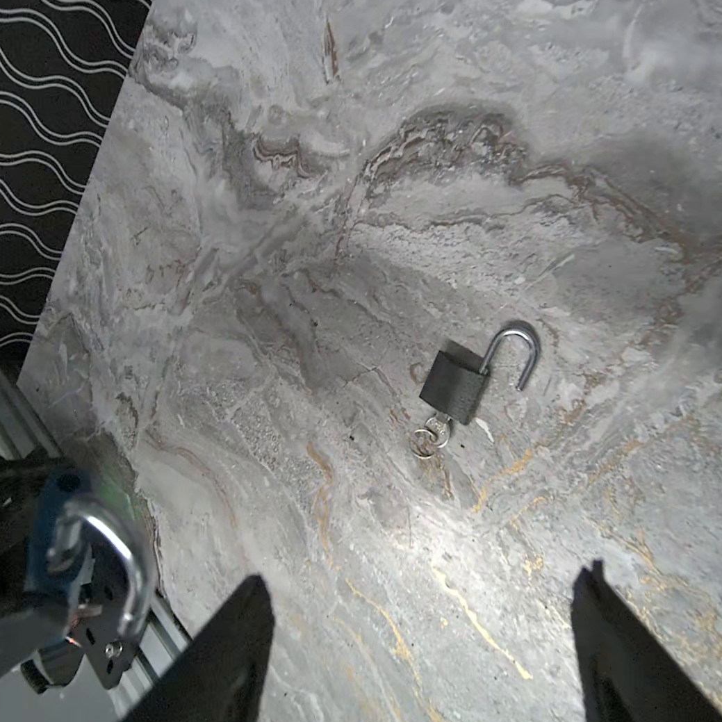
Looking through the camera, the small black padlock near (452, 389) is about 25 cm away.
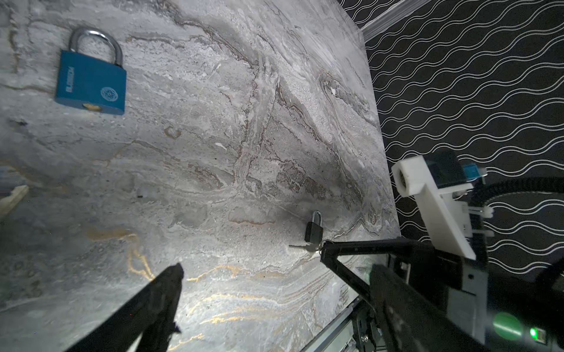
Looking through the camera, the silver shackle near (81, 32) is about 15 cm away.
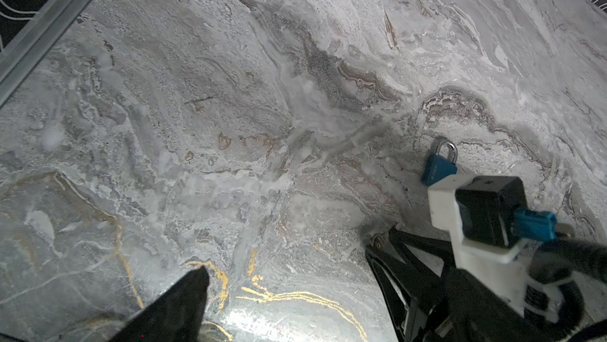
Looking through the camera, the blue padlock is about 30 cm away.
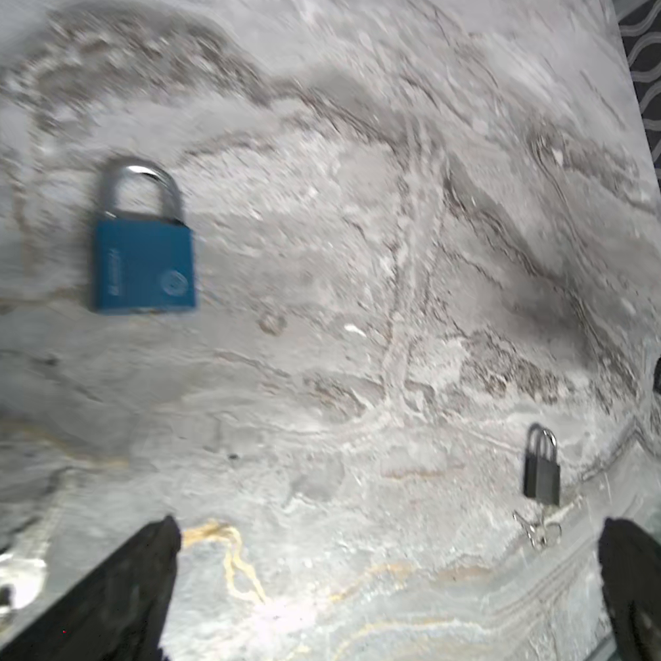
Looking through the camera, the dark padlock near (540, 443) is about 34 cm away.
